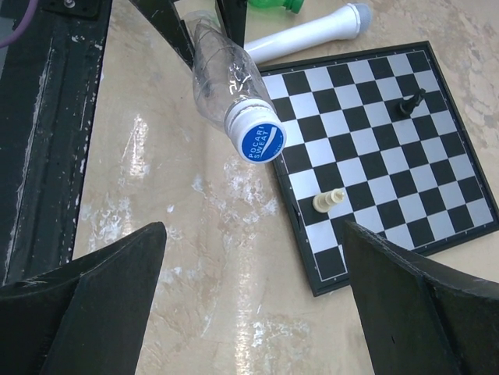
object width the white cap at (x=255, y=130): 0.028 m
